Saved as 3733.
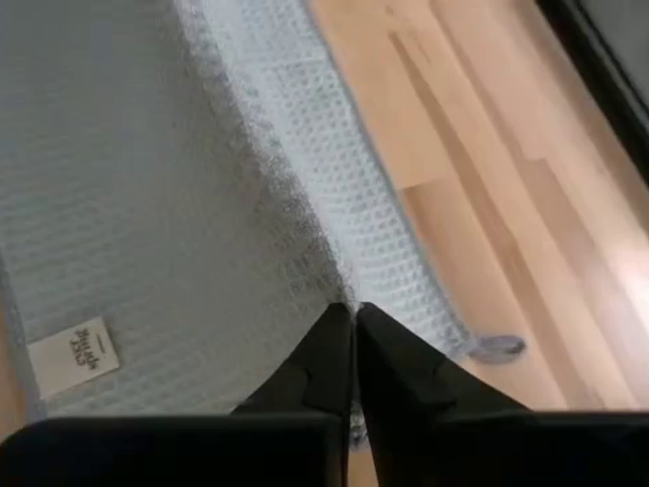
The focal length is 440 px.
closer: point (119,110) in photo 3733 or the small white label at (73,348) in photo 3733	the small white label at (73,348) in photo 3733
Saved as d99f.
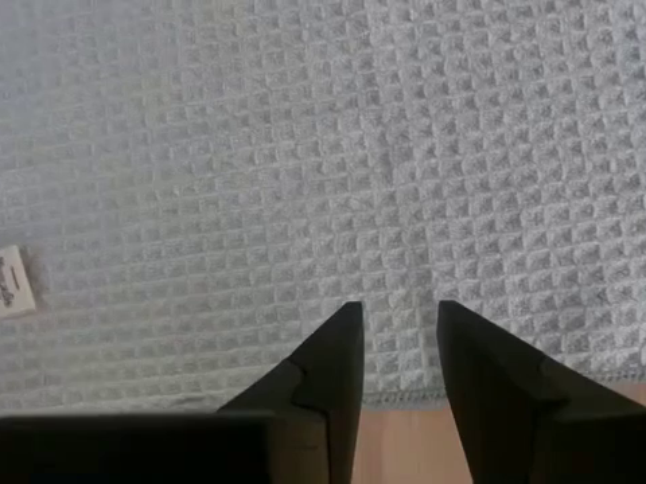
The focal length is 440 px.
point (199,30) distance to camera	16.1cm
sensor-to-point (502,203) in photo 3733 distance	27.5cm
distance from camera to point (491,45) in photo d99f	13.9cm
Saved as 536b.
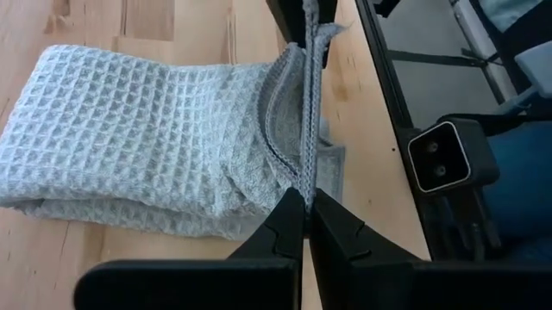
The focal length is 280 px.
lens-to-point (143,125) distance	16.1cm
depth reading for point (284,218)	7.8cm
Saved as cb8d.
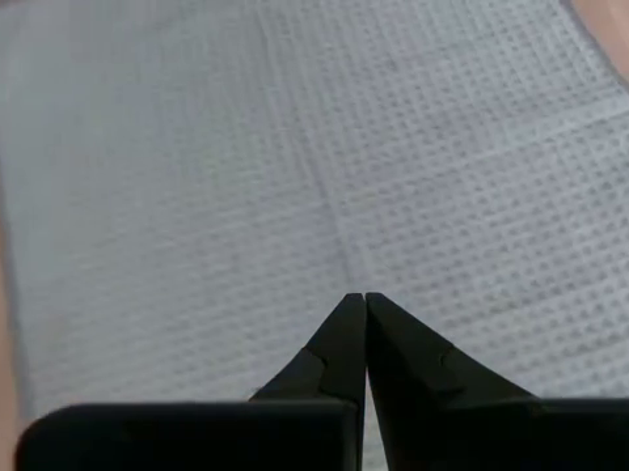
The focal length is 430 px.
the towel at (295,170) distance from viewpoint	22.6cm
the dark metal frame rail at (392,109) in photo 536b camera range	24.2cm
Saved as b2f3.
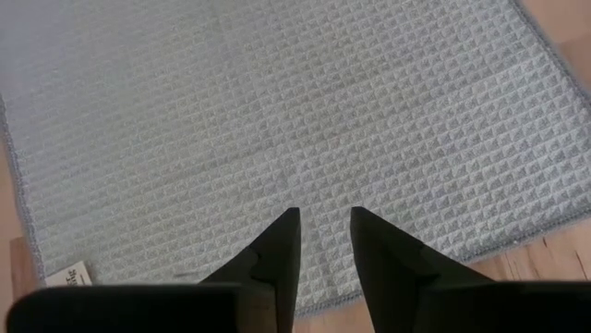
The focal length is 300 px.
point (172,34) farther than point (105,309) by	17.2cm
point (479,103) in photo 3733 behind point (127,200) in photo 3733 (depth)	8.3cm
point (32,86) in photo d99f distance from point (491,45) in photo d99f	16.7cm
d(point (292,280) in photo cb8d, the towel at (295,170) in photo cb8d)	5.9cm
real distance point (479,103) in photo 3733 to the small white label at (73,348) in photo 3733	27.8cm
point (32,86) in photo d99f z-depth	17.4cm
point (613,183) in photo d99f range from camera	13.0cm
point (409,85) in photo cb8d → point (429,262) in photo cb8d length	10.0cm
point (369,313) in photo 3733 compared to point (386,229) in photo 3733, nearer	point (369,313) in photo 3733
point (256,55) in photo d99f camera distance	15.6cm
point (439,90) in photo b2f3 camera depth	17.9cm
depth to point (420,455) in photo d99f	13.9cm
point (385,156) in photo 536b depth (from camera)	22.2cm
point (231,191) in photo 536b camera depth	15.2cm
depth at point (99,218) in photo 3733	20.9cm
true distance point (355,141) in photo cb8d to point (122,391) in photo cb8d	16.8cm
